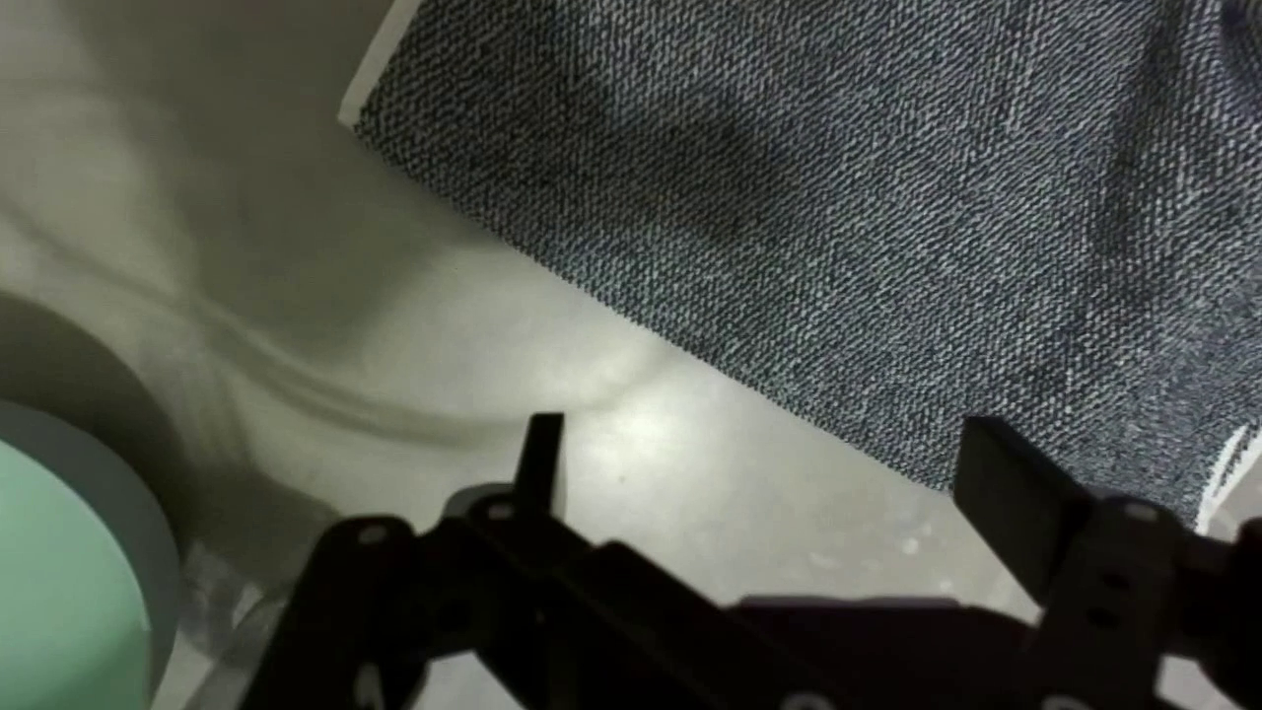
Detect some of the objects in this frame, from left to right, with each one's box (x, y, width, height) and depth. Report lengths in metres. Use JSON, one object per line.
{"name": "green cup", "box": [0, 402, 179, 308], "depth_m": 0.271}
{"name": "dark gray cloth", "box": [355, 0, 907, 517], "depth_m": 0.270}

